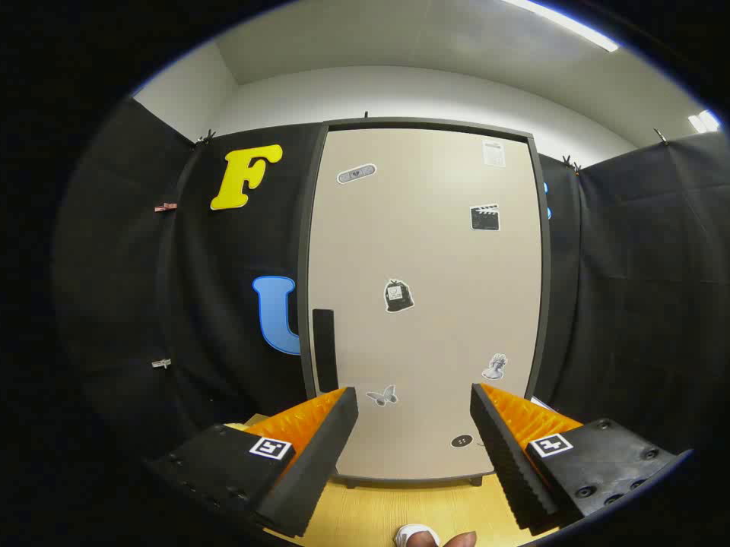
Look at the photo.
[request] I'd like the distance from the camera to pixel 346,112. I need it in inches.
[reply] About 35.1 in.
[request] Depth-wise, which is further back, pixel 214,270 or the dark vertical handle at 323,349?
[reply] Pixel 214,270.
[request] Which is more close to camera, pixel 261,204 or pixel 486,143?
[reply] Pixel 486,143.
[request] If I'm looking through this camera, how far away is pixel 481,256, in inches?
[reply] About 11.9 in.
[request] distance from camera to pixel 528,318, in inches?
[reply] About 11.5 in.
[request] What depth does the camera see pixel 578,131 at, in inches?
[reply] About 33.4 in.
